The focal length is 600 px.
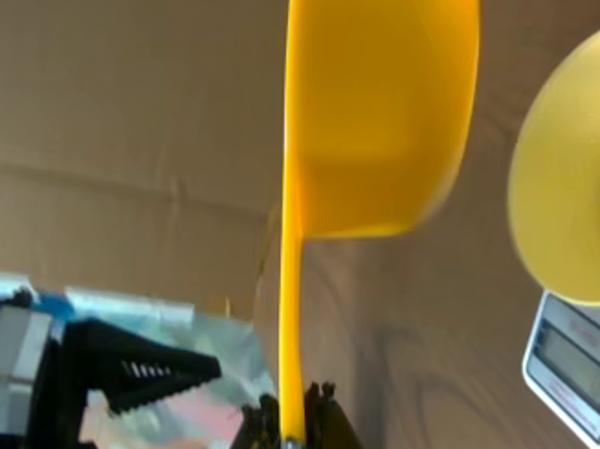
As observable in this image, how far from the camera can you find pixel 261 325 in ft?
3.42

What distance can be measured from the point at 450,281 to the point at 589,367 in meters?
0.18

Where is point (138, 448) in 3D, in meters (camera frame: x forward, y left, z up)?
(1.169, 0.323, -0.448)

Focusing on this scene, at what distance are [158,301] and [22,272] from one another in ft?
0.79

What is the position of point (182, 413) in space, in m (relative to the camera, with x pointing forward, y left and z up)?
(1.165, 0.233, -0.375)

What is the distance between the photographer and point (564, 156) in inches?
11.71

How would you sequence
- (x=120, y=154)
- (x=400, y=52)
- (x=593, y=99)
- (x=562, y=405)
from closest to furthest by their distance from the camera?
1. (x=400, y=52)
2. (x=593, y=99)
3. (x=562, y=405)
4. (x=120, y=154)

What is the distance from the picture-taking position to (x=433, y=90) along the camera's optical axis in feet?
0.30

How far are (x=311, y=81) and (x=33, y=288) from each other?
1050mm

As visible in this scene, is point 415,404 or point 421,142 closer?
point 421,142

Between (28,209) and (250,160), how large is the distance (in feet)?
1.25

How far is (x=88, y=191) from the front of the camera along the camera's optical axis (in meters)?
0.98

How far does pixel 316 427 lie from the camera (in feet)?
0.26

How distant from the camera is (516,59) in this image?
0.46 metres

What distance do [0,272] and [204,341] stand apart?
38.2cm

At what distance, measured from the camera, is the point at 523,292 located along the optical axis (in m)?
0.40

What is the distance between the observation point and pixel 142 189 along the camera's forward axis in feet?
3.29

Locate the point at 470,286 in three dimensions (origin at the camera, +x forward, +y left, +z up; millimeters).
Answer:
(462, -131, -48)

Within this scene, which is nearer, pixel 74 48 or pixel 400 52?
pixel 400 52

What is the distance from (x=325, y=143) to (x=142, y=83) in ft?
2.99

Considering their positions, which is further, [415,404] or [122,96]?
[122,96]

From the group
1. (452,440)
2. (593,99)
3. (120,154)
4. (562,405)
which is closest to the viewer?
(593,99)

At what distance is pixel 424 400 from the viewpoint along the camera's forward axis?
49.4 cm
